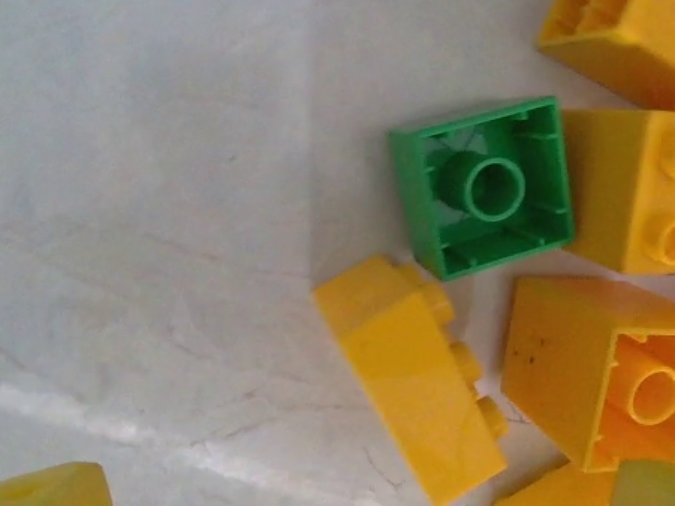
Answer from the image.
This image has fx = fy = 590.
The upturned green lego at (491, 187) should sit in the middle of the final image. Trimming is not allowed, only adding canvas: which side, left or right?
right
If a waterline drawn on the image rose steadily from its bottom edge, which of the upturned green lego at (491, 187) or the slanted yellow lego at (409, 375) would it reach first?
the slanted yellow lego
